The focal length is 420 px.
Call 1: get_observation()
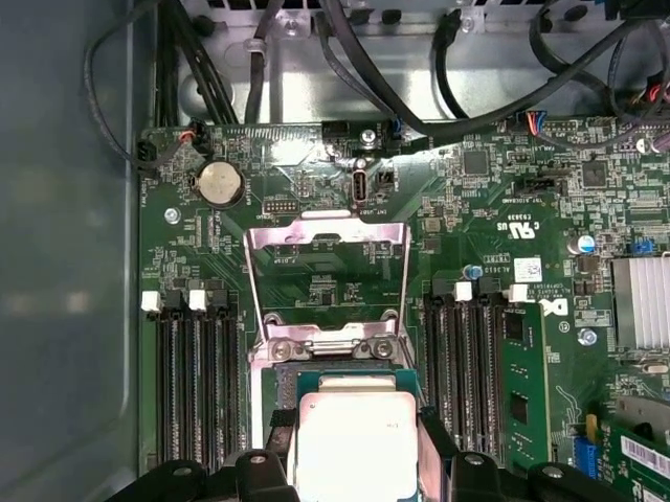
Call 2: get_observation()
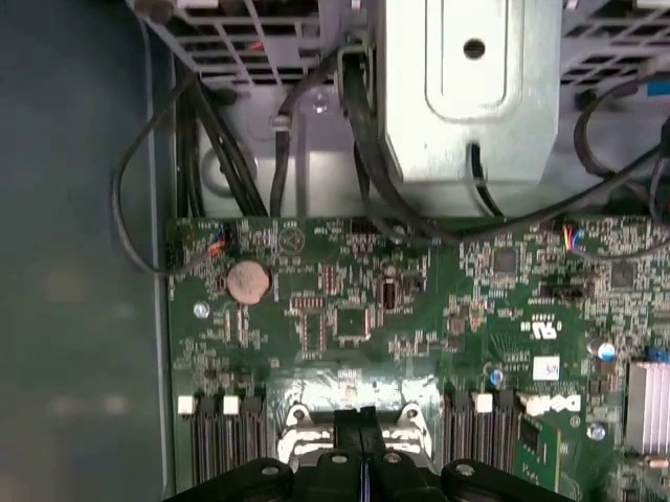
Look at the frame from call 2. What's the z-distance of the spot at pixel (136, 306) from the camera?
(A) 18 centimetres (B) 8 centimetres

A

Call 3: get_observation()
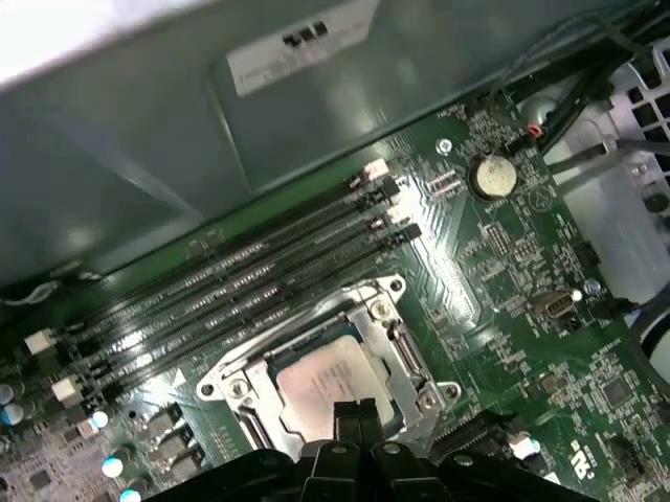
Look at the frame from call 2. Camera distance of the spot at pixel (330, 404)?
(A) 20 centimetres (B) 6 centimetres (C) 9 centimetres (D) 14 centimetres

A

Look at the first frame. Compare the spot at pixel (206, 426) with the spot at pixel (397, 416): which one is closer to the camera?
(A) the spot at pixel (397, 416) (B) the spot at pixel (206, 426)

A

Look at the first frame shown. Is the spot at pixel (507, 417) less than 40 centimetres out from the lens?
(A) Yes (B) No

A

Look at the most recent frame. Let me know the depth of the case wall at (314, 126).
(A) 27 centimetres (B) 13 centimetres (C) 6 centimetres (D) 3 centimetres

B

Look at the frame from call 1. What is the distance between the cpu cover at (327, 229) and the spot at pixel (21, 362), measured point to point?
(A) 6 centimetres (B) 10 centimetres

B

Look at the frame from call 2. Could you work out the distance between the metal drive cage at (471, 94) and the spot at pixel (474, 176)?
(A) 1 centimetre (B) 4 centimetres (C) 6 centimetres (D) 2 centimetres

D

